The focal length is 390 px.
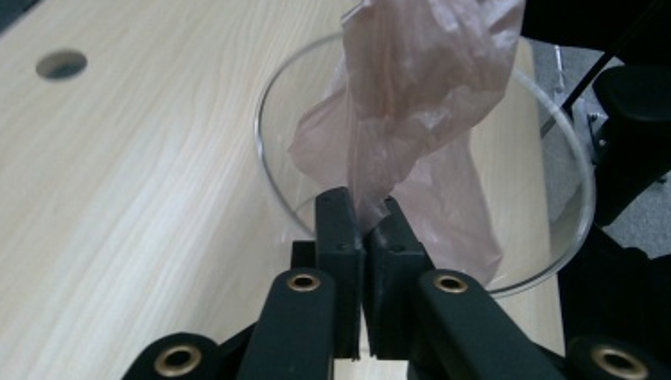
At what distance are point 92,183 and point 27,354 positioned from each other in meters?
0.140

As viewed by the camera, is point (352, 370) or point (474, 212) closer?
point (474, 212)

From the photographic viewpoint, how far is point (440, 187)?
0.147 metres

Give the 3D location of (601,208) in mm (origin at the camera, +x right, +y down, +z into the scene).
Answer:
(399, 28, 599)

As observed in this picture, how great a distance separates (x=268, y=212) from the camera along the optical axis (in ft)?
1.104

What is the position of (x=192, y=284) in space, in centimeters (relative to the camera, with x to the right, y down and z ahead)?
(-10.9, 7.2, 29.3)

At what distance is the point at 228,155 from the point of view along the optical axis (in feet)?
1.196

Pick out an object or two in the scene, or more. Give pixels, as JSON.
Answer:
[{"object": "glass container", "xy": [566, 147]}]

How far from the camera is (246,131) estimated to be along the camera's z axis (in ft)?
1.257

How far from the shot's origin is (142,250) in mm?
302

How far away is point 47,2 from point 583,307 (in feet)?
2.333

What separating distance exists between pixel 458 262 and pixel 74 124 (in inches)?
14.78

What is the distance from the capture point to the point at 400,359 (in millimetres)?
86

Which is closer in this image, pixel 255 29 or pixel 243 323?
pixel 243 323

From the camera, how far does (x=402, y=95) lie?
0.326ft

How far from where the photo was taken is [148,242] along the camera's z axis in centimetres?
30.6

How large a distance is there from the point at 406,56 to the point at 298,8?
0.467 m

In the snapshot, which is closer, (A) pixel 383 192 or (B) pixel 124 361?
(A) pixel 383 192
